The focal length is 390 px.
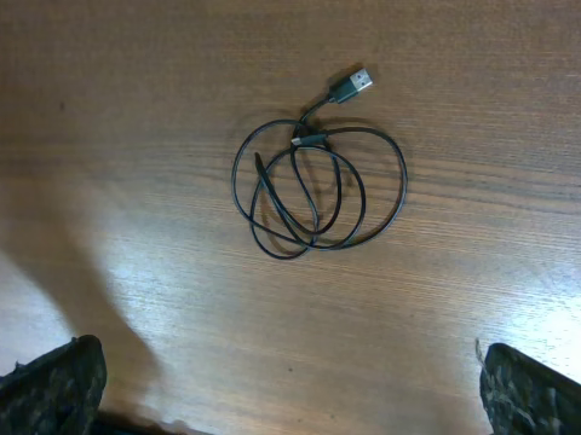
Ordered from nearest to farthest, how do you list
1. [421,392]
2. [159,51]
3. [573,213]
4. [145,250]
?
[573,213] < [159,51] < [421,392] < [145,250]

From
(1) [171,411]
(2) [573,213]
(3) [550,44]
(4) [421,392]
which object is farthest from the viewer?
(1) [171,411]

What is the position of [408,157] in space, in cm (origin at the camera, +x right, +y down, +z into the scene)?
(9.1, -4.6, 30.0)

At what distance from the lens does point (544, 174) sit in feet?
0.91

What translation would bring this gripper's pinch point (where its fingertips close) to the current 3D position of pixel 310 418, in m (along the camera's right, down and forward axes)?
(0.019, 0.174, 0.311)

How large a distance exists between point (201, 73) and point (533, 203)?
0.916 feet

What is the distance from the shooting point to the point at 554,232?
0.937ft

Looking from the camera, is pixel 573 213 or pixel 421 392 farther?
pixel 421 392

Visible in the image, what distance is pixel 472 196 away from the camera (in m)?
0.29

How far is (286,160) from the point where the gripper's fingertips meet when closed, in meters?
0.25

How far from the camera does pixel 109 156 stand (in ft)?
1.24

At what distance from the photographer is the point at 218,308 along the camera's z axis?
1.298 ft

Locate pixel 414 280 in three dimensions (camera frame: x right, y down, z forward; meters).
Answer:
(0.104, 0.053, 0.328)

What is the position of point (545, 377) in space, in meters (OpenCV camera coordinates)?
(0.049, 0.031, 0.075)

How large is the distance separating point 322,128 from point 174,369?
1.026ft

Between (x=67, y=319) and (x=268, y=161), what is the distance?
1.066 ft

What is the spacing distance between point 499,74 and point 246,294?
0.916 ft

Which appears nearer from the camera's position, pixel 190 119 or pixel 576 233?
pixel 576 233

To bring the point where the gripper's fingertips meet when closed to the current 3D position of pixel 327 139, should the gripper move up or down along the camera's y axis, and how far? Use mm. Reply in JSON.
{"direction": "up", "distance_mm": 97}

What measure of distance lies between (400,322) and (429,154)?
14.9 centimetres

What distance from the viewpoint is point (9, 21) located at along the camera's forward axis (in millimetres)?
365

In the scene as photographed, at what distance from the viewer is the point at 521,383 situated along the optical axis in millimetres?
80

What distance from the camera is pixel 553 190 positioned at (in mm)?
278

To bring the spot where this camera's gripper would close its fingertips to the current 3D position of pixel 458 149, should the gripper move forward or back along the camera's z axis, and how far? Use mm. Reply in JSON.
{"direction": "forward", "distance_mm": 193}

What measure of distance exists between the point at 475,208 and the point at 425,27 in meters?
0.14

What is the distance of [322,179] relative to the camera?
32.5 centimetres

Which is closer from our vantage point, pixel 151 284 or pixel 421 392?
pixel 421 392
